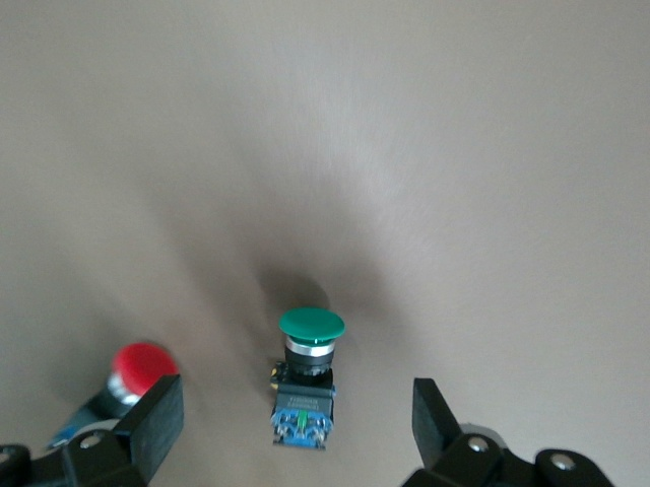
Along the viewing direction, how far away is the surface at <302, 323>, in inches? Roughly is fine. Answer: 9 inches.
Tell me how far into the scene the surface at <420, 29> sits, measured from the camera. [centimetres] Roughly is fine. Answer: 22 centimetres.
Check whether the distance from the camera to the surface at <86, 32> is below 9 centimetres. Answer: No.
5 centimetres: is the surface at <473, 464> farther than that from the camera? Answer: Yes.
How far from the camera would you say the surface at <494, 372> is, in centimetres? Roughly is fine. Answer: 25 centimetres.
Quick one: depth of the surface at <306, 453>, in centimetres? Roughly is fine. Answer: 26 centimetres.
